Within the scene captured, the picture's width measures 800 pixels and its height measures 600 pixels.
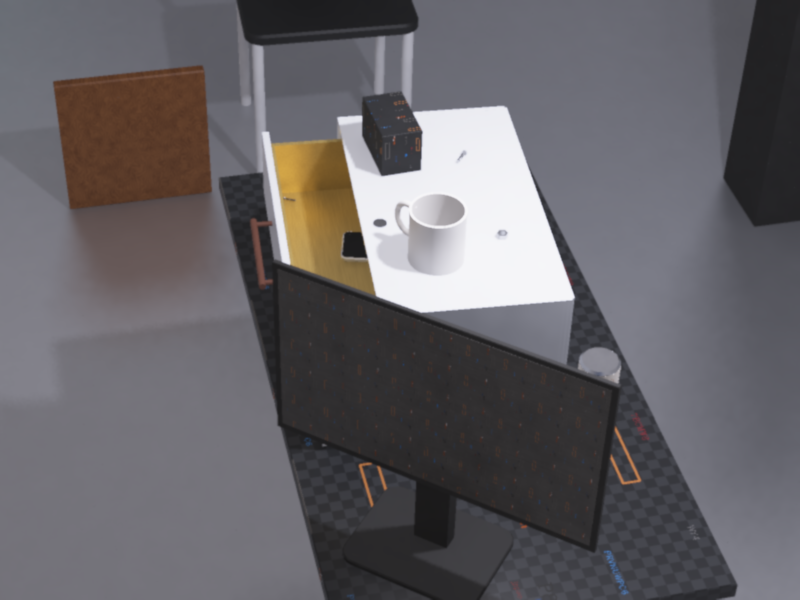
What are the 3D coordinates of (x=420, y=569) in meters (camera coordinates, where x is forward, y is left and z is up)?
(2.431, -0.030, -0.395)

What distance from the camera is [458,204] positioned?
2.51m

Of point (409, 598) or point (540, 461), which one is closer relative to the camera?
point (540, 461)

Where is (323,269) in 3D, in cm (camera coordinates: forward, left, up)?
(273.0, 12.6, 5.0)

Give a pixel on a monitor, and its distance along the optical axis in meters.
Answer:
(441,431), 2.300 meters

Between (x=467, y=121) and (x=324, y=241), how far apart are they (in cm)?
32.0

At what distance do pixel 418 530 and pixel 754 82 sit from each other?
2101 mm

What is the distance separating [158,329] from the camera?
154.94 inches

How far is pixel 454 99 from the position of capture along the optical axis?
470.7 centimetres

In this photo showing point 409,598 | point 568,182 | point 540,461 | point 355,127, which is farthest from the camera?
point 568,182

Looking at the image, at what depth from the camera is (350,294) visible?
7.308ft

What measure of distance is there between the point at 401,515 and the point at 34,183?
2.18 metres

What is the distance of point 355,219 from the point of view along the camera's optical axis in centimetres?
283.4

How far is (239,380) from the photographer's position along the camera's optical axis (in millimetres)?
3809

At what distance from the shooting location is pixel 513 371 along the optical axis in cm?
216.3

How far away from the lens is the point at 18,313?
3967mm

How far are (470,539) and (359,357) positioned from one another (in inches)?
14.61

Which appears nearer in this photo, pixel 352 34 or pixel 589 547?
pixel 589 547
